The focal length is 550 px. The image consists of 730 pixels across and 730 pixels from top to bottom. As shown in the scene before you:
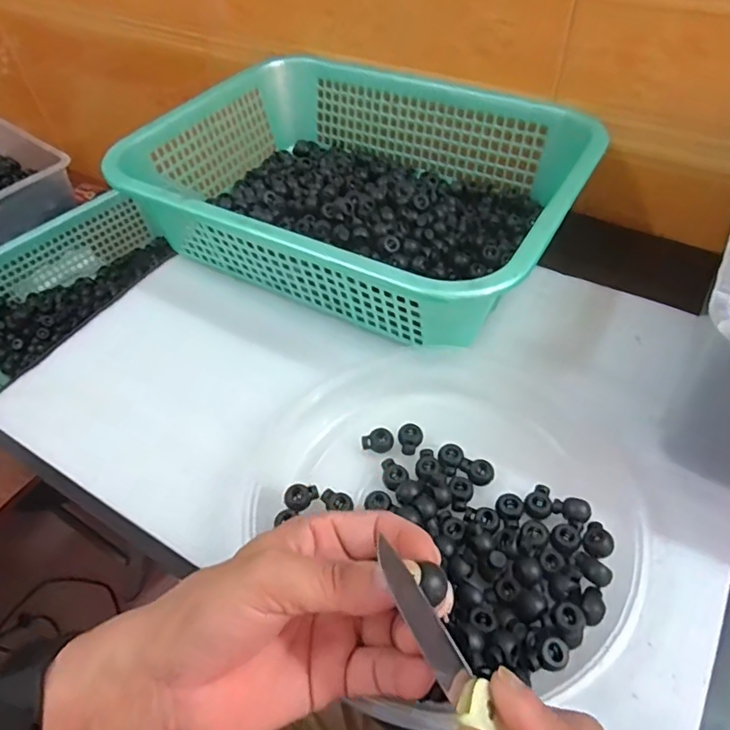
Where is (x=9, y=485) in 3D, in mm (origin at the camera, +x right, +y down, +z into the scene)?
(-411, 139, 639)

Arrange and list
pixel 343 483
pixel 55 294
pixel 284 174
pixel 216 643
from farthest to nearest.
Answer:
pixel 55 294 > pixel 284 174 > pixel 343 483 > pixel 216 643

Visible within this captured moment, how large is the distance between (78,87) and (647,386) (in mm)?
1084

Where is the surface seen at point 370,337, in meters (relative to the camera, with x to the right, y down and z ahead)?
(0.005, -0.023, 0.468)

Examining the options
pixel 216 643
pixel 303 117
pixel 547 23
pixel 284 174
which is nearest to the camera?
pixel 216 643

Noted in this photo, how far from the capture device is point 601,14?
0.458 meters

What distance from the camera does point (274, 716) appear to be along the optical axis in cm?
24.0

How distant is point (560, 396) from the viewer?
0.434 m

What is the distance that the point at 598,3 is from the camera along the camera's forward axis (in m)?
0.453

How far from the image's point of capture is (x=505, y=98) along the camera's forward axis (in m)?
0.536

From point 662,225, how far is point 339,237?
0.326 metres

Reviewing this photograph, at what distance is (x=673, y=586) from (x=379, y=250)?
32.4 centimetres

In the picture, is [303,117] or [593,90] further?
[303,117]

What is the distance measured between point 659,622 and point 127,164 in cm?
53.6

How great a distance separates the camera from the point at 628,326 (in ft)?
1.516

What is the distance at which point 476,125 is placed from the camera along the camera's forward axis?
22.10 inches

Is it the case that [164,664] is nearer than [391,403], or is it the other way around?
[164,664]

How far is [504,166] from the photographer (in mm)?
569

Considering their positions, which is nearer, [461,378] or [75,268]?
[461,378]

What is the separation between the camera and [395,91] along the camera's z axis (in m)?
0.583

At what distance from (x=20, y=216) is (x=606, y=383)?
83.3cm

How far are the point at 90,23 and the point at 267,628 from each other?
1.029 m

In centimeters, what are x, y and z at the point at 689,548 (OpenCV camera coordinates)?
(20.1, 11.4, 34.2)
